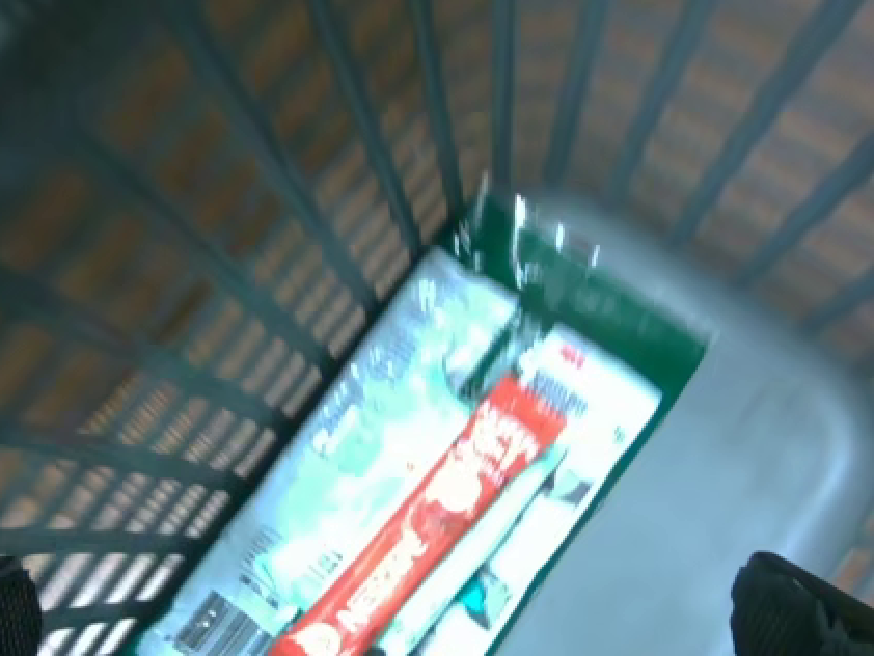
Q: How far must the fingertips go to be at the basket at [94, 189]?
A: 11.4 centimeters
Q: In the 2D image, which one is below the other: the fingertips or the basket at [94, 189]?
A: the fingertips
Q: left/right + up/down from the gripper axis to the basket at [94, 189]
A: 6.7 centimeters to the left, 3.8 centimeters up
